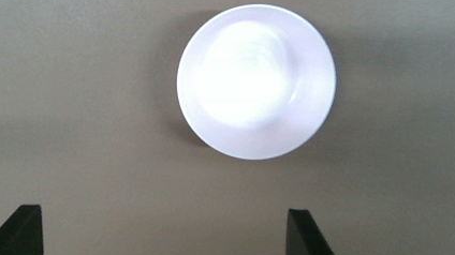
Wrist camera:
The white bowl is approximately 12.3 cm in width.
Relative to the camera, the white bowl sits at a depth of 35.7 cm.
